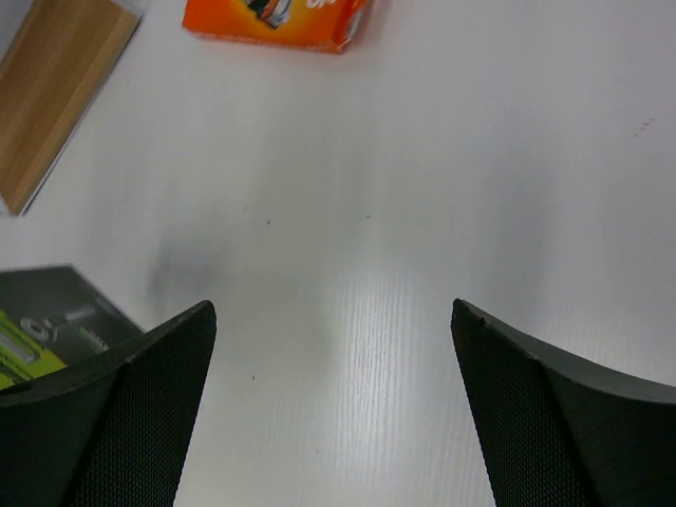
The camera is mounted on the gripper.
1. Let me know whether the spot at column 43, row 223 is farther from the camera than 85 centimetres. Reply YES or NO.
NO
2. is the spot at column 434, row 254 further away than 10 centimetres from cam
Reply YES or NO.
YES
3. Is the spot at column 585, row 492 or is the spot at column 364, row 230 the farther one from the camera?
The spot at column 364, row 230
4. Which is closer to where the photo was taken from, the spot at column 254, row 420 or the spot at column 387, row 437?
The spot at column 387, row 437
